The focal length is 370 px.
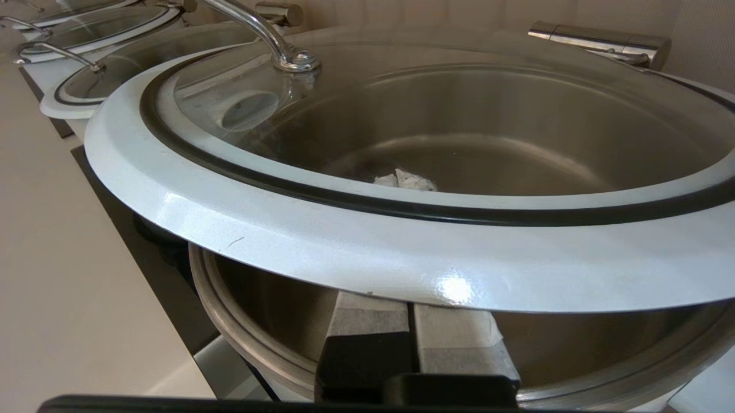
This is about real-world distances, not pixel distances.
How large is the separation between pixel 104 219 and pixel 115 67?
0.719ft

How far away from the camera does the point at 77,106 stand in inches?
16.60

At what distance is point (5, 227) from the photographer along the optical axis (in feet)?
1.587

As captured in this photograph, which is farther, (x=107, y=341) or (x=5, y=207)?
(x=5, y=207)

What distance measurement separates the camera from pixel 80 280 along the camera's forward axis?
1.230ft

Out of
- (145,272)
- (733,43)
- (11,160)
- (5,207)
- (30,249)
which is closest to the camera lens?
(733,43)

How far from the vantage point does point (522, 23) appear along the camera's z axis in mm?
383

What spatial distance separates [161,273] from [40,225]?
0.839 ft

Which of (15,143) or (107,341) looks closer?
(107,341)

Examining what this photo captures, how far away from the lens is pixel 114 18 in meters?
0.871

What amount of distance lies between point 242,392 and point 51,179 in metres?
0.545

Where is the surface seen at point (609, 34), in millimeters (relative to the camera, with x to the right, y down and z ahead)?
(216, -155, 326)

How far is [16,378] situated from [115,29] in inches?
31.93

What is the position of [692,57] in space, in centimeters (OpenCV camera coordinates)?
(26.4, -12.2, 29.5)

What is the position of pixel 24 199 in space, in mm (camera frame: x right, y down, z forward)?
(-507, -11, 534)

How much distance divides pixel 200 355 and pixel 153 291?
0.101 m

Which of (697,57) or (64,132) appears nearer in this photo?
(697,57)

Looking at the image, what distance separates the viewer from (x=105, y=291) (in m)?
0.356

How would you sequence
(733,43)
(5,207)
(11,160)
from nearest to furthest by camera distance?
(733,43), (5,207), (11,160)

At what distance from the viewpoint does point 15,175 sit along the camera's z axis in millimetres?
596

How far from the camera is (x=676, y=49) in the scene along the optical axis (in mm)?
300

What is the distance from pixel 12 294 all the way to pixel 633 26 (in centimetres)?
65.1

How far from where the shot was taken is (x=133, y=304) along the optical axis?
336 mm
